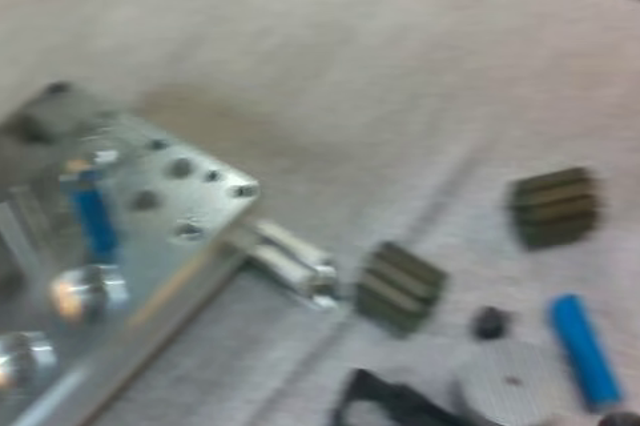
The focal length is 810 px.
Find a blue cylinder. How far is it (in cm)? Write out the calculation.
Location: (574, 329)
Opposite edges: (569, 359), (599, 346)
Size in the image = √((599 - 569)² + (359 - 346)²) = 33 px
True size ≈ 1.6 cm
Depth = focal length × true size / size in the image = 810 × 1.6 / 33 = 39.3 cm
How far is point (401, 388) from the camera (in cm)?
41.3
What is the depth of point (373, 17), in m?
0.60
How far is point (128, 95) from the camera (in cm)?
58.1
